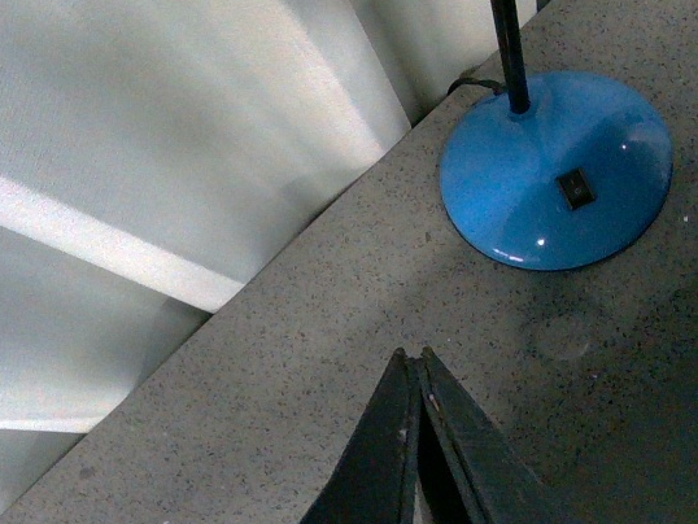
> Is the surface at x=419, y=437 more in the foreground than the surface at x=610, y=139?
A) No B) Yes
B)
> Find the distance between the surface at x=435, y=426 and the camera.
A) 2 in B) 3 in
B)
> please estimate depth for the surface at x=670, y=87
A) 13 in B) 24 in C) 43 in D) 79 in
A)
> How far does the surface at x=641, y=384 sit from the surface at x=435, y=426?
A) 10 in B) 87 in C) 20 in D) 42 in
A)
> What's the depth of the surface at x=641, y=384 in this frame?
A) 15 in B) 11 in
B)
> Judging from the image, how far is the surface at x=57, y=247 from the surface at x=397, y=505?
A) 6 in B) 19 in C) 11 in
C)
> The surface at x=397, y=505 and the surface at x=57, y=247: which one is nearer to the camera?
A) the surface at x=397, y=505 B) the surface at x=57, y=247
A)
